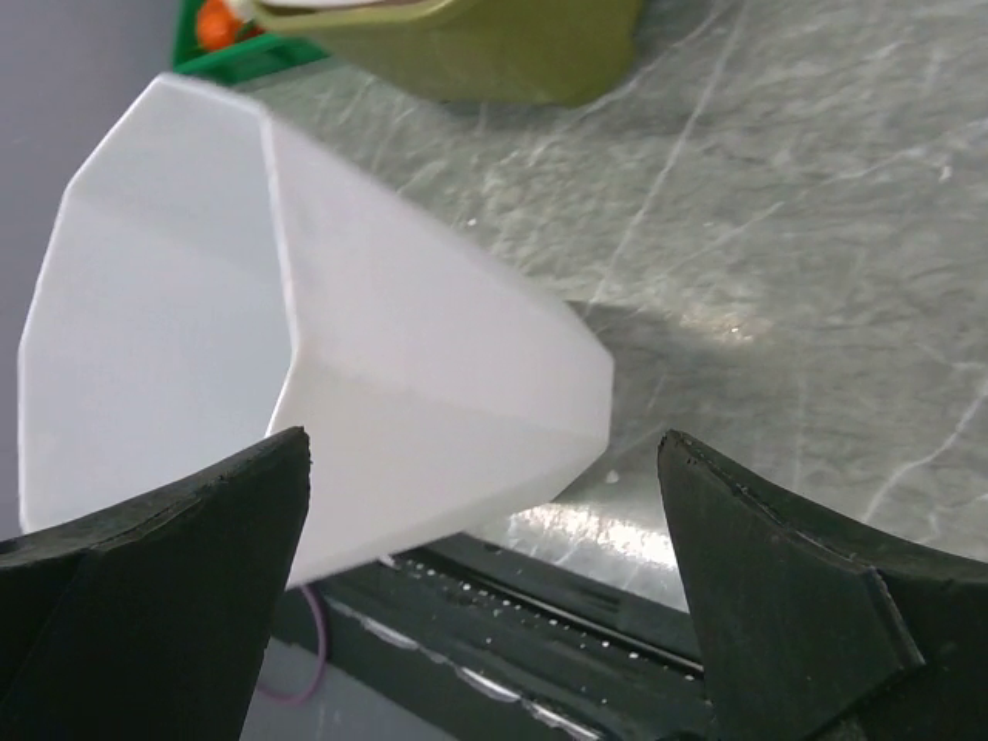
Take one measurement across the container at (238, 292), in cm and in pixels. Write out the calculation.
Actual span ≈ 32.6 cm
Opposite edges: (35, 289), (608, 406)
Span in the image = √((608 − 35)² + (406 − 289)²) = 585 px
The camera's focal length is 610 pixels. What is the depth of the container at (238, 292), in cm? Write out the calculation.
Depth = focal length × actual span / span in the image = 610 × 32.6 / 585 = 34.0 cm
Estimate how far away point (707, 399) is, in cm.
39.0
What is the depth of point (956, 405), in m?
0.315
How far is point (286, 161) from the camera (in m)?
0.194
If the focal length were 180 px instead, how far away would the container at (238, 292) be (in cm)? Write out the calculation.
Depth = focal length × actual span / span in the image = 180 × 32.6 / 585 = 10.0 cm
